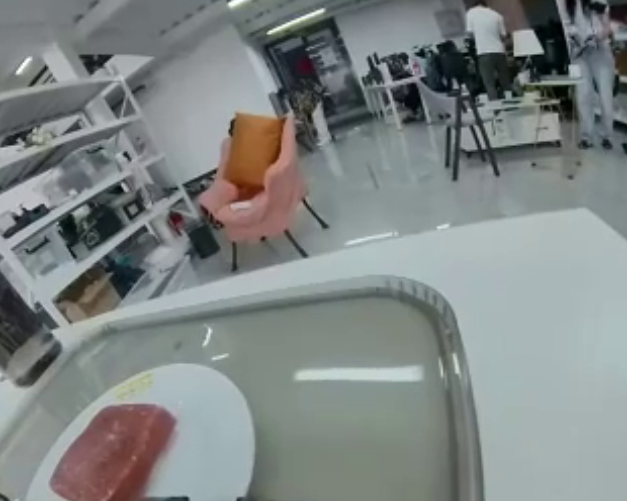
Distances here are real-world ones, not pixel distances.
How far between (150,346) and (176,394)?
0.125 meters

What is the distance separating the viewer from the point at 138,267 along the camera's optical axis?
2329mm

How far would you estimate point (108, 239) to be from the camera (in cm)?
210.8

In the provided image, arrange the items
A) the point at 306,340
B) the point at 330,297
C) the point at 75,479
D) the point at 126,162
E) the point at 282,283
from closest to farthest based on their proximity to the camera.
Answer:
the point at 75,479 → the point at 306,340 → the point at 330,297 → the point at 282,283 → the point at 126,162

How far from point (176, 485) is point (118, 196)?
2.928 meters

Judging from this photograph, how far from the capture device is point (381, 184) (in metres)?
2.999

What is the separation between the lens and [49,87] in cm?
168.6

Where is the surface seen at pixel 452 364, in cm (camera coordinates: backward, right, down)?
(-14.1, 6.8, 4.9)

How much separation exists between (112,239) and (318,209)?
1.765 metres

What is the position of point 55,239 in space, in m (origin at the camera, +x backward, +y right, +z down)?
(-1.464, -1.506, -0.169)

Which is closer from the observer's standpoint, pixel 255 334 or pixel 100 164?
pixel 255 334

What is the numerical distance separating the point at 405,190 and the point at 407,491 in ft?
9.134

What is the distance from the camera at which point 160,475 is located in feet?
0.321

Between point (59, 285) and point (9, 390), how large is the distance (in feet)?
5.181

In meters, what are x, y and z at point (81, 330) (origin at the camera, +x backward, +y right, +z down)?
(-0.315, -0.298, 0.090)

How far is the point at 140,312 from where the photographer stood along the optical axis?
30.2 cm

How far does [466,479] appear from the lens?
9.1 centimetres

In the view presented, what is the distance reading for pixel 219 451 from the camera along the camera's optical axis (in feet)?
0.347

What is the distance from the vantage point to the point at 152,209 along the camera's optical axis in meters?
2.595

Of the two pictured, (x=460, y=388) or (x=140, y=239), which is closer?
(x=460, y=388)

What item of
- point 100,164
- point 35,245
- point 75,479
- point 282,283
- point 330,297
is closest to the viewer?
point 75,479

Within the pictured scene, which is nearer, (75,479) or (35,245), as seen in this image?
(75,479)

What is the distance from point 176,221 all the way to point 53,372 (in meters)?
3.225
